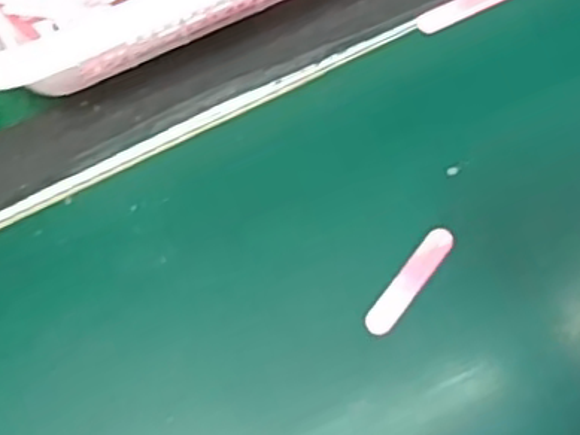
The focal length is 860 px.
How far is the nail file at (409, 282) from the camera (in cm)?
35.1
